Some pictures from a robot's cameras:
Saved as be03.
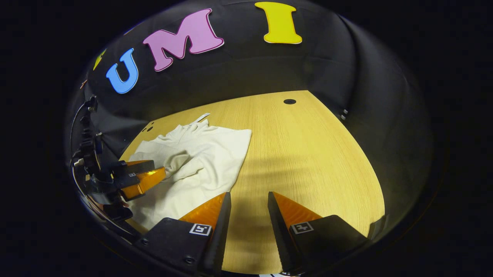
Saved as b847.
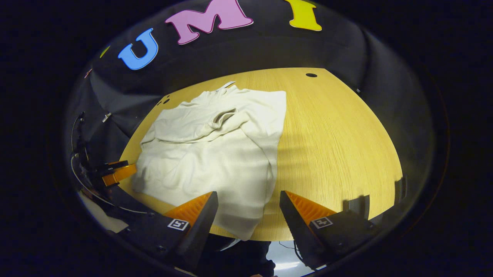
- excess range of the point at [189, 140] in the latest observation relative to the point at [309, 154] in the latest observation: 9.0 cm
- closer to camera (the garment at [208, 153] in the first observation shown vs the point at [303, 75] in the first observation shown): the garment at [208, 153] in the first observation shown
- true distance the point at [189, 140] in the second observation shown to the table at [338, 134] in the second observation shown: 38.8 cm
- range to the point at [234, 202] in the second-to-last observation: 21.6 cm
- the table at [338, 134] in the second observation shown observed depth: 23.8 cm
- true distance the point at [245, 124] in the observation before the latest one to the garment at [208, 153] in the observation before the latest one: 18.9 cm
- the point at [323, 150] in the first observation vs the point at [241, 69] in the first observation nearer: the point at [323, 150] in the first observation
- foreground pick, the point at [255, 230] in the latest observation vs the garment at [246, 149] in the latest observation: the point at [255, 230] in the latest observation
